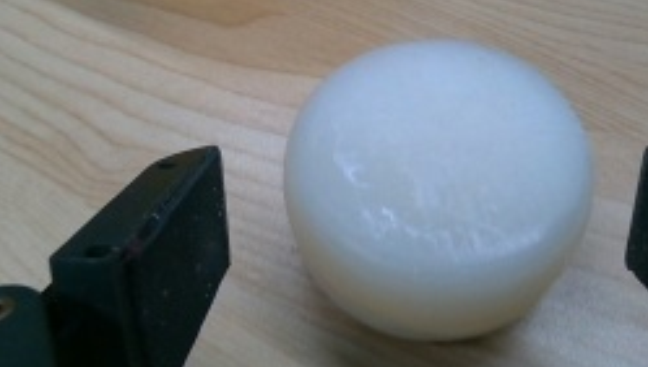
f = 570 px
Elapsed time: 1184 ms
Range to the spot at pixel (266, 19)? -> 189 millimeters
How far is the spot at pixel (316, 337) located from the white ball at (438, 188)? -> 49 millimeters
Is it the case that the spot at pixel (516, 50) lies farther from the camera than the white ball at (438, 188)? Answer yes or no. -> yes
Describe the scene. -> A smooth, glossy, whitish rounded object with a flattened top sits on a light wood-grain surface. A dark gripper finger is on the left, and part of another shows at the right edge.
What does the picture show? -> It shows a shiny white rounded object on a wood-grain surface between two dark gripper fingers.
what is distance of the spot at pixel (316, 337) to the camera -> 133 millimeters
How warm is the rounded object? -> I can't tell its temperature from a photo.
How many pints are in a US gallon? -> There are 8 US pints in a US gallon.
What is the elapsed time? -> 1184 ms
